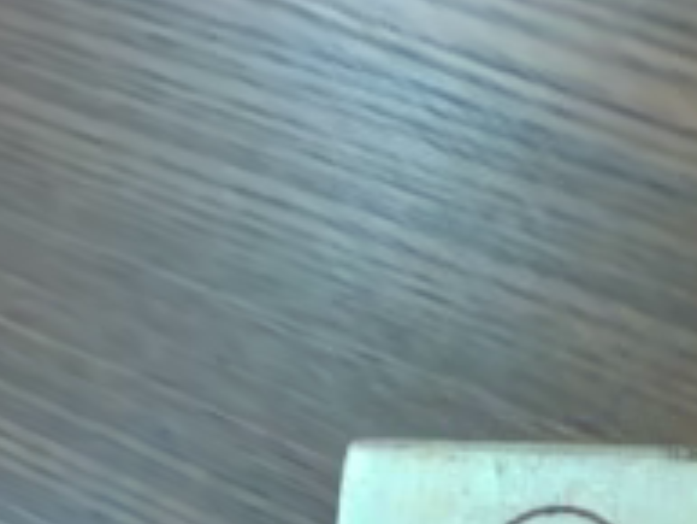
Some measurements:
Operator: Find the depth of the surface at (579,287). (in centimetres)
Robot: Roughly 14.6 centimetres.
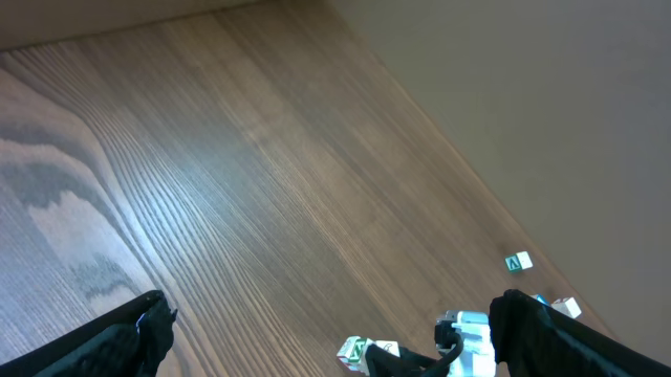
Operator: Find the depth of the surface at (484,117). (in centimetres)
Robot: Roughly 65.0 centimetres.
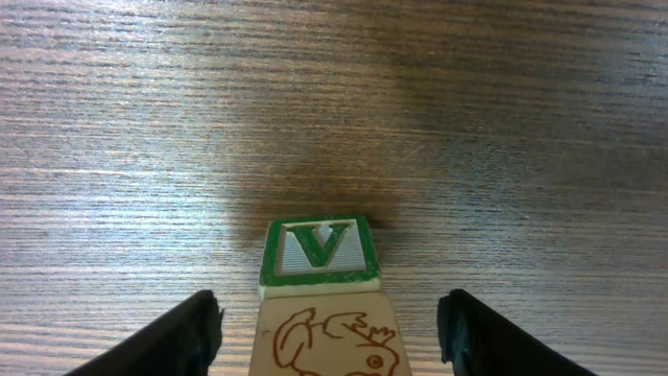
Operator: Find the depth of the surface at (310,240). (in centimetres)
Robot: Roughly 9.5 centimetres.
